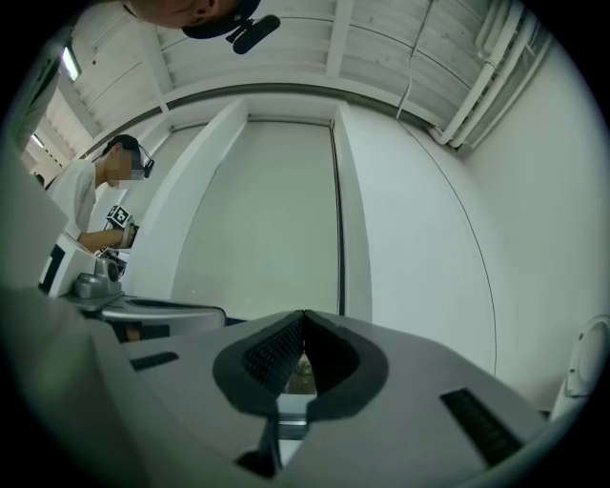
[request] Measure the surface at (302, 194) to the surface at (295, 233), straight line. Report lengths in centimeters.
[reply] Estimated: 21.8 cm.
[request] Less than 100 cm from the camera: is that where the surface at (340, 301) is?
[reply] Yes.
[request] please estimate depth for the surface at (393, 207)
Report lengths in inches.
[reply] Around 19.7 in.
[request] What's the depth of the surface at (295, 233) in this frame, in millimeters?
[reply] It's about 635 mm away.
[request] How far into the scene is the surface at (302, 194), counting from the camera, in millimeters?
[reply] 715 mm.
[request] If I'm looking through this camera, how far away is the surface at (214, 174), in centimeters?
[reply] The depth is 70.9 cm.
